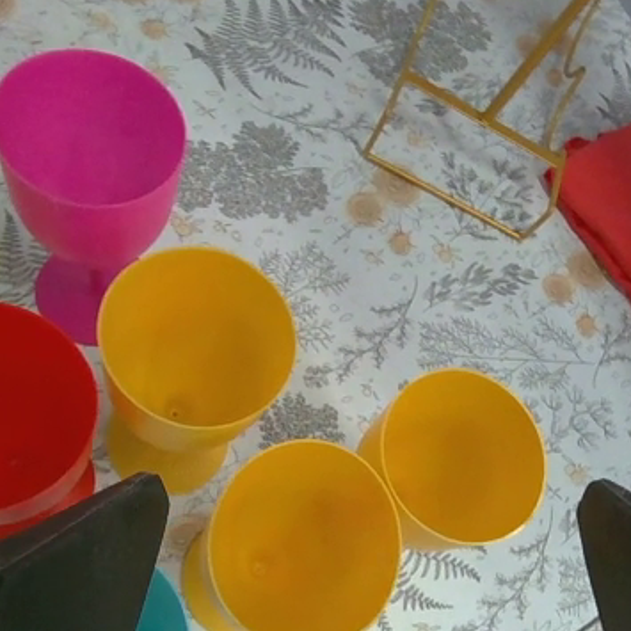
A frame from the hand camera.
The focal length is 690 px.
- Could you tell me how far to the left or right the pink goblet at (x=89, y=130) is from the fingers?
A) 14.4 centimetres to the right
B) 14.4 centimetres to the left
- B
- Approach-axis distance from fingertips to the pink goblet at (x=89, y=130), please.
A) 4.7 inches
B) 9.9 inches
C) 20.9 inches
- B
